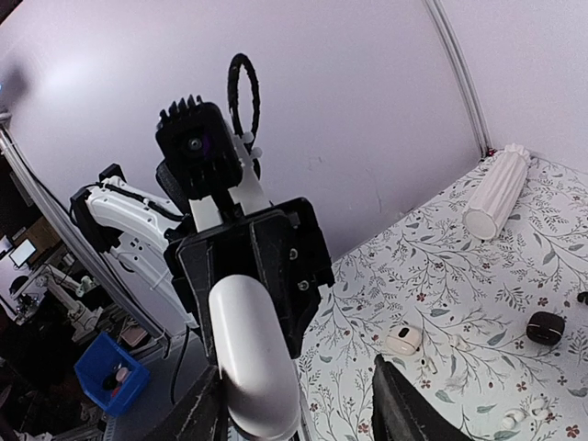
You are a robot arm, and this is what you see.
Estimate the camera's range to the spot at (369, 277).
About 603mm

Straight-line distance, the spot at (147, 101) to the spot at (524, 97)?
About 813mm

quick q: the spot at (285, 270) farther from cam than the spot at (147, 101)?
No

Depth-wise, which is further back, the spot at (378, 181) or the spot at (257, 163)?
The spot at (378, 181)

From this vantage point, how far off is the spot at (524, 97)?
About 532mm

